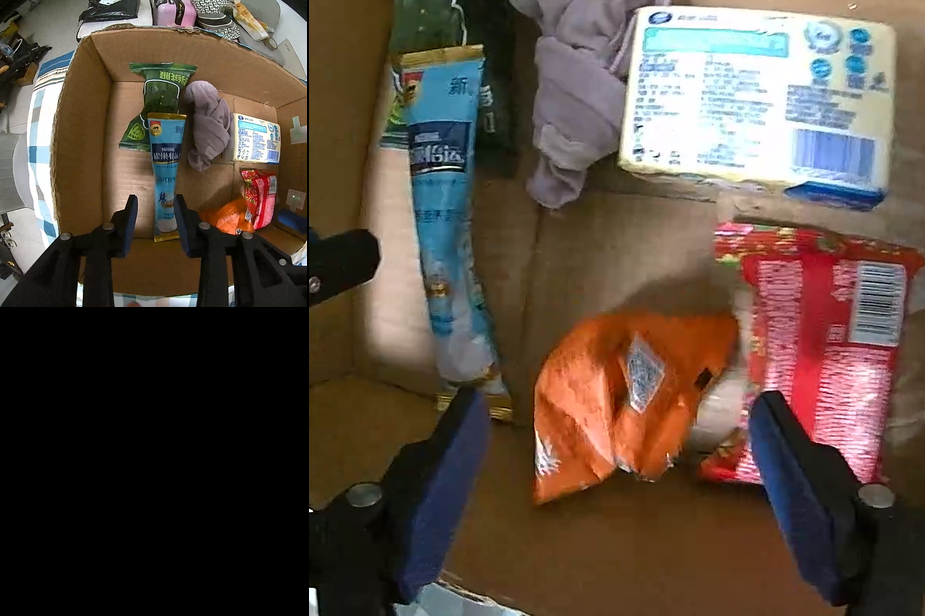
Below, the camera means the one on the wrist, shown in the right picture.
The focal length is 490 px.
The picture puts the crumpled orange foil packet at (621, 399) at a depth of 16.1 cm.
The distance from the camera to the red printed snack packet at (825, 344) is 16.1 cm.
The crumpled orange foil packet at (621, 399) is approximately 6.2 cm in width.
